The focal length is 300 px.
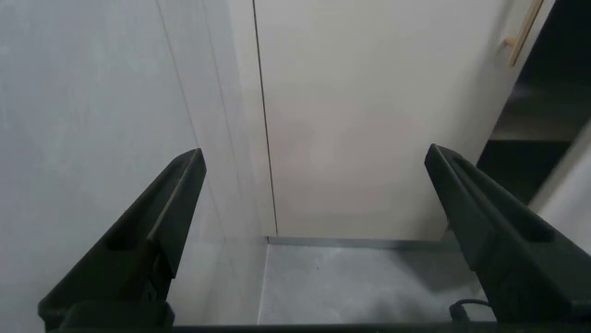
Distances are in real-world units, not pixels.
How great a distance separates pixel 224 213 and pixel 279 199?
0.864 ft

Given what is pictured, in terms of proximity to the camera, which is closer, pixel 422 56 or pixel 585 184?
pixel 422 56

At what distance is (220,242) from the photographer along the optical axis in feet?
1.25

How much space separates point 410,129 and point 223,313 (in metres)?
0.42

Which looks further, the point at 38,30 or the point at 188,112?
the point at 188,112

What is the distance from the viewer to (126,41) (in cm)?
17.7

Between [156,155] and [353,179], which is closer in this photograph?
[156,155]

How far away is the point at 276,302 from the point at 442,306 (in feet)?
1.32

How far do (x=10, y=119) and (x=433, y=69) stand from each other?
1.587 feet

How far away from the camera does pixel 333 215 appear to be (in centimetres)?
68.5

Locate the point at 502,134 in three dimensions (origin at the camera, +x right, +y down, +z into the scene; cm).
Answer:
(37.2, -6.3, 52.9)

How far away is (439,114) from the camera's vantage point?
1.645 feet

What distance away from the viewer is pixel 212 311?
36.1 centimetres

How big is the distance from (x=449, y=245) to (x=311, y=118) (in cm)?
55.1

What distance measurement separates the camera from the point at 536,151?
54.6 cm

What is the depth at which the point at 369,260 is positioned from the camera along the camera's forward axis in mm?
800

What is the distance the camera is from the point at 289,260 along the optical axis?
801mm

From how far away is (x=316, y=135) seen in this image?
0.54 m

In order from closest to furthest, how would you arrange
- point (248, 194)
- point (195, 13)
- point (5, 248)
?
point (5, 248) → point (195, 13) → point (248, 194)

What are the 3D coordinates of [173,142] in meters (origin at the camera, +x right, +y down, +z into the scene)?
(-0.097, -0.022, 0.239)

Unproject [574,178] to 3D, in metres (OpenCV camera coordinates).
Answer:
(0.541, 0.015, 0.570)

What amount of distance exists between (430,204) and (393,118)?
248 millimetres

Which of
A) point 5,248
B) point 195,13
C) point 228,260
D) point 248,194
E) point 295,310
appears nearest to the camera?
point 5,248
